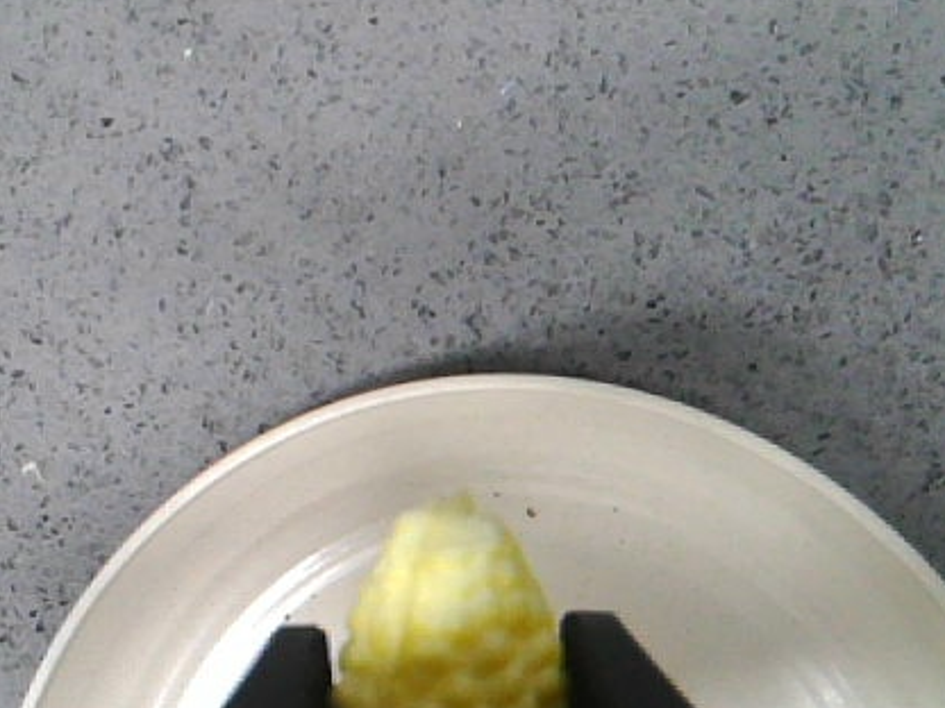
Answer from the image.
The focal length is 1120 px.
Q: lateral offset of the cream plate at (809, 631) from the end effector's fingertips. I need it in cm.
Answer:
Right: 7.1 cm
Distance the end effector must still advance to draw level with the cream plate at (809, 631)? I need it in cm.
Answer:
Around 8.1 cm
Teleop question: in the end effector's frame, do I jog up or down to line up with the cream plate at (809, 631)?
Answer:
Down
